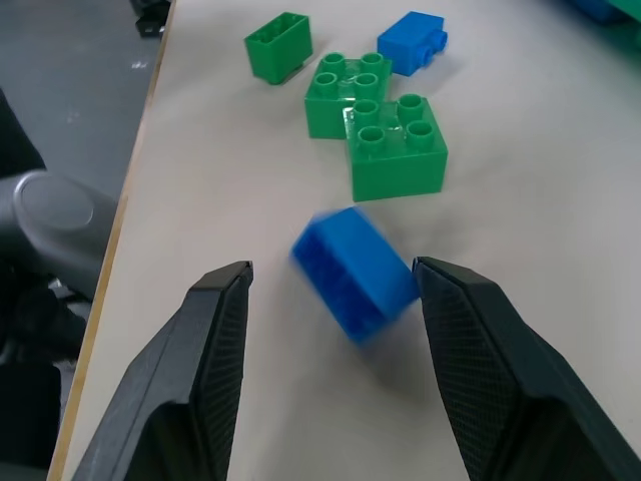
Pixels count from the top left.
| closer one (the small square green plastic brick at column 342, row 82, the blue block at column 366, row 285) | the blue block |
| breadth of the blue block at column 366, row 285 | 2.5 centimetres |
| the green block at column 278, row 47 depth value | 18.9 centimetres |
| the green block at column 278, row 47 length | 3.6 centimetres |
